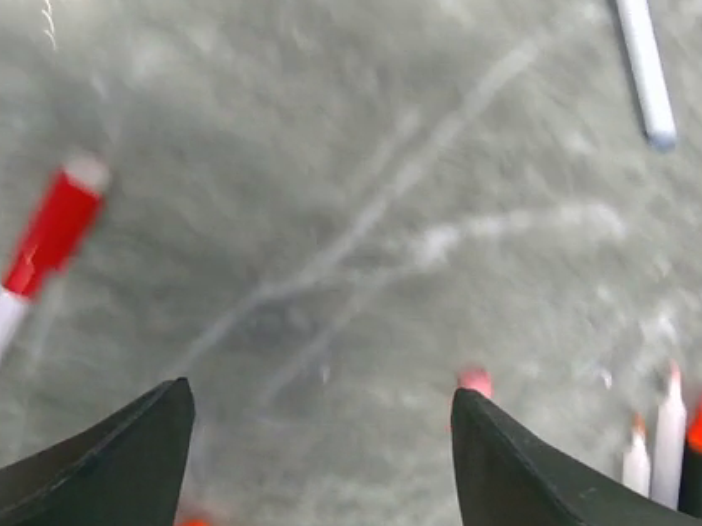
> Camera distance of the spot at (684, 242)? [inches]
11.4 in
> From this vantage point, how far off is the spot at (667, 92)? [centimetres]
25.9 cm
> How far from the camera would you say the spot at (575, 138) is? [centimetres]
24.6 cm
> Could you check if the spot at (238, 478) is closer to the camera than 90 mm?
no
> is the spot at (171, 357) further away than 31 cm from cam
no
